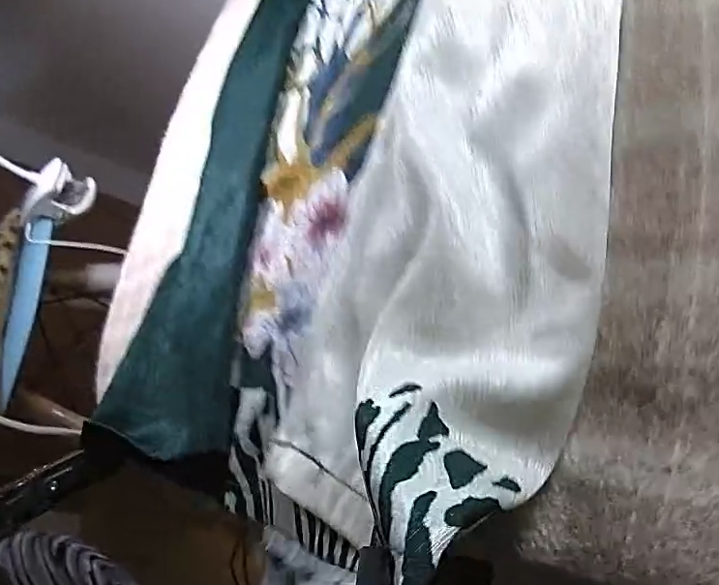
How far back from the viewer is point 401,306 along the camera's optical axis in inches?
5.70

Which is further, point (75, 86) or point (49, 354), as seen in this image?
point (75, 86)

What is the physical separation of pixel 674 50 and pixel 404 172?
79mm

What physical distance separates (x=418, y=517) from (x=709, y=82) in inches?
4.05

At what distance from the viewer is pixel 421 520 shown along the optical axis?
0.099m

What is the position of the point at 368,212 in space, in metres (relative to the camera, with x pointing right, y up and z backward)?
(0.002, 0.023, -0.172)

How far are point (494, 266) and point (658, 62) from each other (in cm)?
6.0

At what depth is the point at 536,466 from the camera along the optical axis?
10.6 cm

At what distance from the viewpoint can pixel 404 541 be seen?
0.318 feet

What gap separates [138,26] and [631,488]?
117.0 centimetres

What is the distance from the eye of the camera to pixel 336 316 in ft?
0.558

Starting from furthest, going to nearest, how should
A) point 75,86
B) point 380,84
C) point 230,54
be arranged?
point 75,86
point 230,54
point 380,84

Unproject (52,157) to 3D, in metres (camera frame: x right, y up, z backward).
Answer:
(-0.874, 0.423, -1.526)

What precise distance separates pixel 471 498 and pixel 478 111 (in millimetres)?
99

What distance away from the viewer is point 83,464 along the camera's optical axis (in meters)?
0.273

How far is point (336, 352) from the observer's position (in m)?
0.165

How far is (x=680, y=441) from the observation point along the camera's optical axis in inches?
3.37

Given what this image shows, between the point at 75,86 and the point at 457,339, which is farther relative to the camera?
the point at 75,86

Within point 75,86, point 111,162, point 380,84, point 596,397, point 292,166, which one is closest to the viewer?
point 596,397

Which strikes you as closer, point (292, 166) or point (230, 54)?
point (292, 166)

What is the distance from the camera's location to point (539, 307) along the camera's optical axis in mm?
117

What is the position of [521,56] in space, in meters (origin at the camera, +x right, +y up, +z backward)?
(0.041, 0.064, -0.145)

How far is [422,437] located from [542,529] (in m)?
0.031
